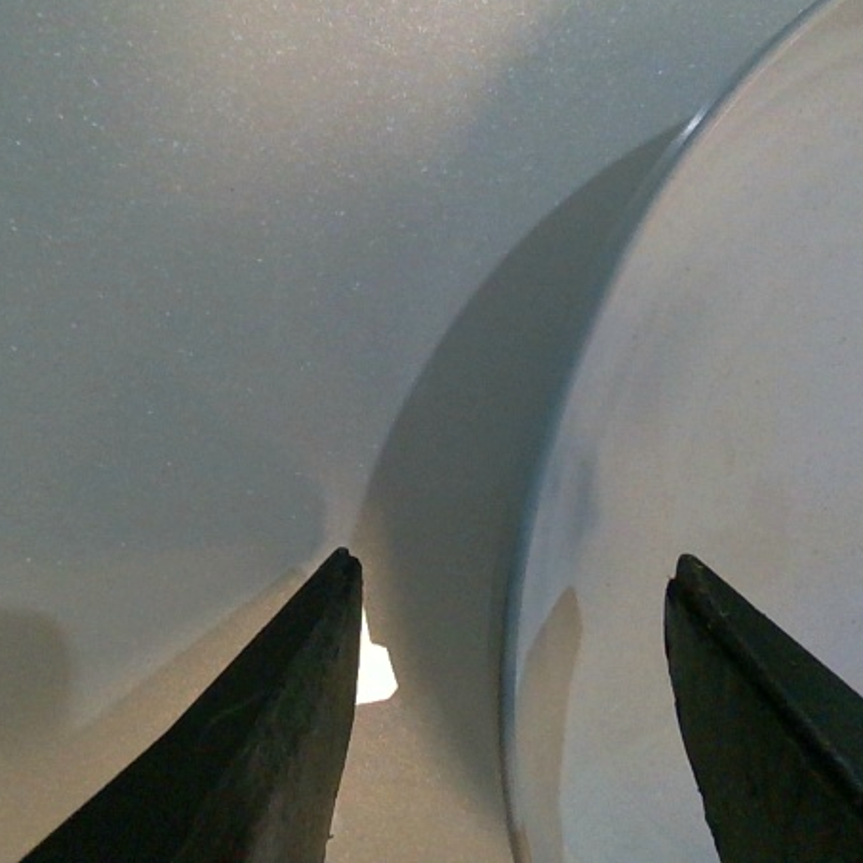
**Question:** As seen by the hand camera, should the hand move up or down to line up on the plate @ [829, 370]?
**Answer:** Up.

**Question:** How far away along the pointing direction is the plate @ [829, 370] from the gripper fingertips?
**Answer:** 36 mm.

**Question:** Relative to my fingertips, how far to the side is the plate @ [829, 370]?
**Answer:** 55 mm to the right.

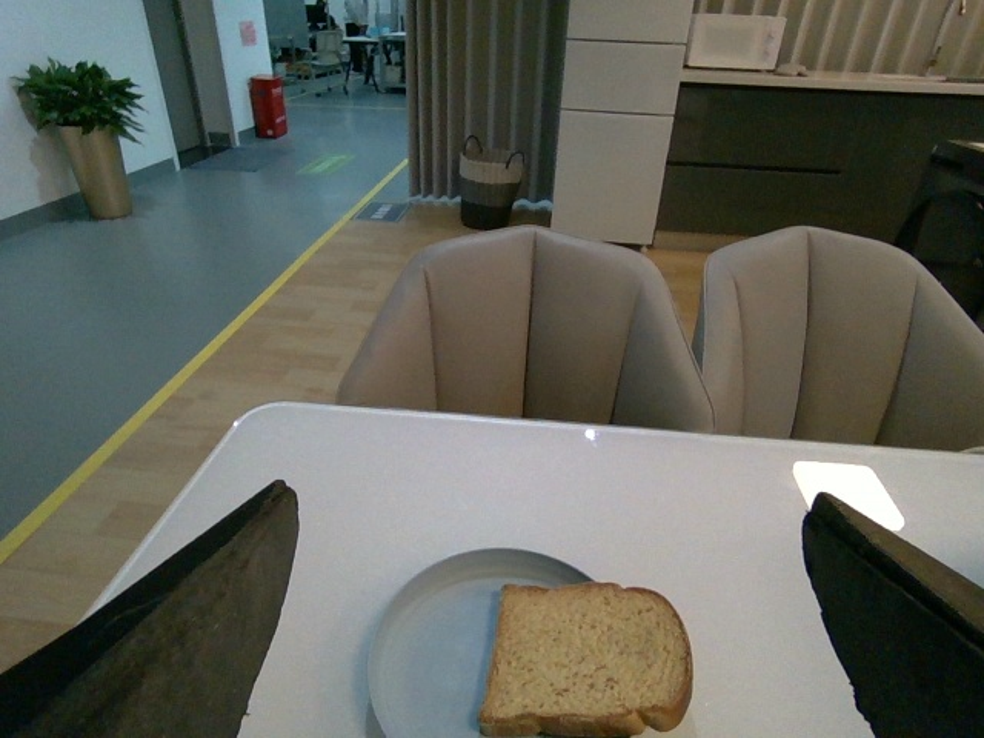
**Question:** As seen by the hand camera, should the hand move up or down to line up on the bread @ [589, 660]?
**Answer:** Down.

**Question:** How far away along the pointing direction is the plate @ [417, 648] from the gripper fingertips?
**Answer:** 186 mm.

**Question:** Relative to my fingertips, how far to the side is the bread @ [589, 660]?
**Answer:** 52 mm to the right.

